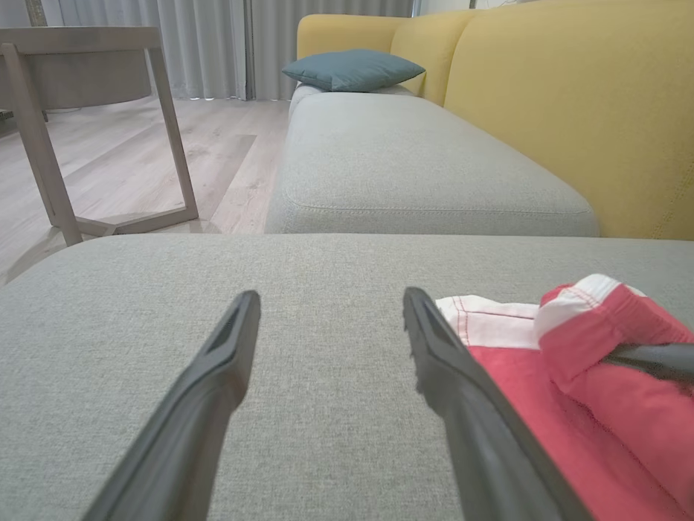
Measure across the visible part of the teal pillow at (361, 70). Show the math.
True size: about 64.6 cm
Opposite edges: (283, 70), (424, 70)
Apparent size = 424 - 283 = 141 px
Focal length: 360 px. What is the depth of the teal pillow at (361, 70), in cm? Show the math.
Depth = focal length * true size / apparent size = 360 * 64.6 / 141 = 164.9 cm
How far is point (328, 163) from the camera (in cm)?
65.7
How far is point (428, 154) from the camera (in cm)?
68.4
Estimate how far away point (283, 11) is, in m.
3.071
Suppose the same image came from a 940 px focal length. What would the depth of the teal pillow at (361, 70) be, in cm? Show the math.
Depth = focal length * true size / apparent size = 940 * 64.6 / 141 = 430.7 cm
